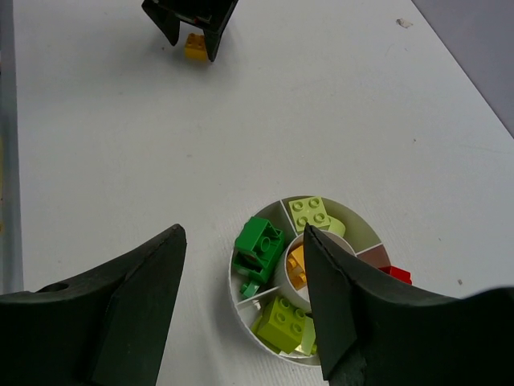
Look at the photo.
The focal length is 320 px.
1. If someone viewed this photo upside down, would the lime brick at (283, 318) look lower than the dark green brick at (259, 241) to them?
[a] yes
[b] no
[b]
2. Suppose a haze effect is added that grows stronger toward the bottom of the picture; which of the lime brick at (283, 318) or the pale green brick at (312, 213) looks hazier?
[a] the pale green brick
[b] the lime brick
[b]
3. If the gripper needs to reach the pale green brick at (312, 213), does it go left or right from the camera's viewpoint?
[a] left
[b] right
[b]
